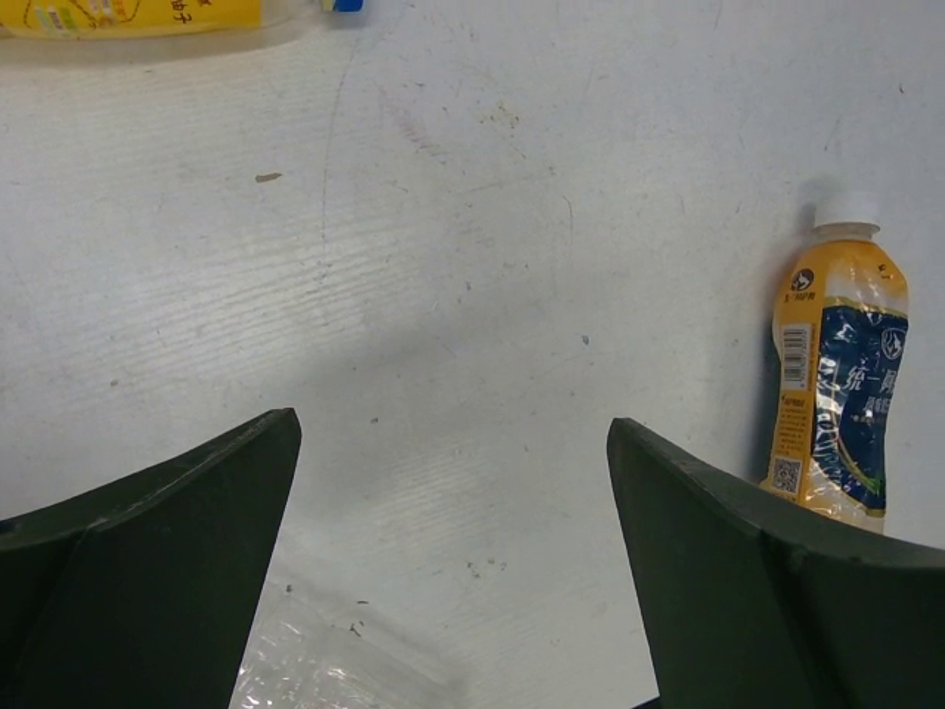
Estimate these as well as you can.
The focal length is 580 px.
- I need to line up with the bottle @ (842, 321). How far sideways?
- 19.4 centimetres to the right
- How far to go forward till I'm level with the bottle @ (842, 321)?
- 12.4 centimetres
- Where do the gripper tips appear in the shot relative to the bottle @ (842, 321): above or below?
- below
